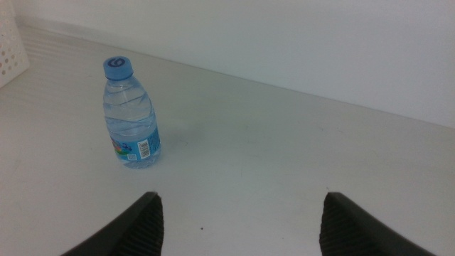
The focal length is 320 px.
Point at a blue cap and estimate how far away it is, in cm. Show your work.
Position in the image: (117, 64)
Opposite edges: (104, 71), (131, 64)
Apparent span = sqrt((131 - 104)^2 + (71 - 64)^2) = 28 px
True span ≈ 3.1 cm
Depth = focal length * true span / apparent span = 320 * 3.1 / 28 = 35.4 cm
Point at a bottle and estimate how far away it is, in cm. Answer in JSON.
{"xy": [130, 117], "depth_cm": 41.4}
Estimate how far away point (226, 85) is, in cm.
64.0
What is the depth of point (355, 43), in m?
0.54
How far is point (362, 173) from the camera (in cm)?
48.5
